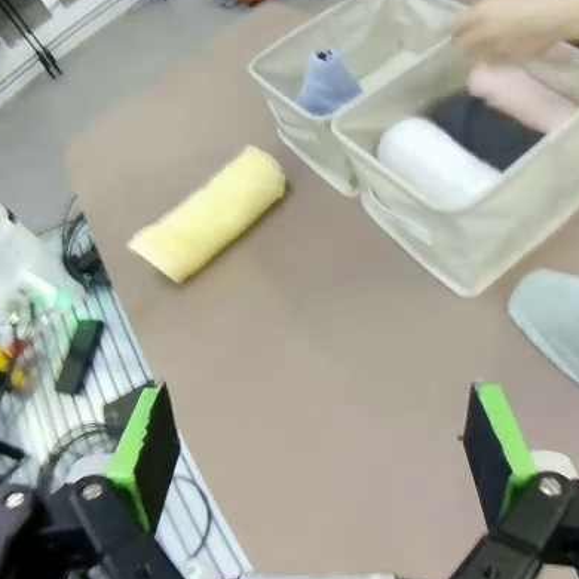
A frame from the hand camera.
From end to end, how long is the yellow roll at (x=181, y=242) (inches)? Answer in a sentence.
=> It measures roughly 8.4 inches.
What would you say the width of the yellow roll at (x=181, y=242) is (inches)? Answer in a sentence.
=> My estimate is 3.2 inches.
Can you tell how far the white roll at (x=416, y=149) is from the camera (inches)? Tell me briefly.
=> 24.2 inches from the camera.
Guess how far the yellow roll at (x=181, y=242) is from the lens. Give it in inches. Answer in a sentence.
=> The camera is 27.4 inches from the yellow roll at (x=181, y=242).
